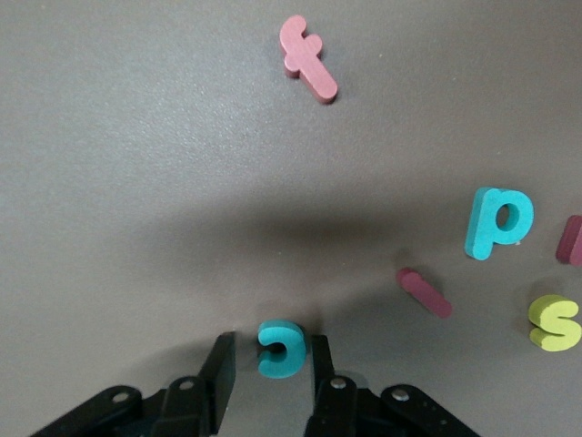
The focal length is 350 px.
Find the distance between the spot at (411, 150) and the camera. Report lengths in inches.
approx. 5.9 inches
depth from camera for the spot at (238, 334)
Report lengths in inches.
approx. 6.2 inches
For the log: distance between the spot at (411, 150) and the spot at (318, 315) (inches)?
approx. 3.2 inches
Is the spot at (336, 196) in excess of 11 inches from the lens? True or false?
false
How far does the spot at (476, 406) lie from the point of view of this shot (inches)?
approx. 6.6 inches
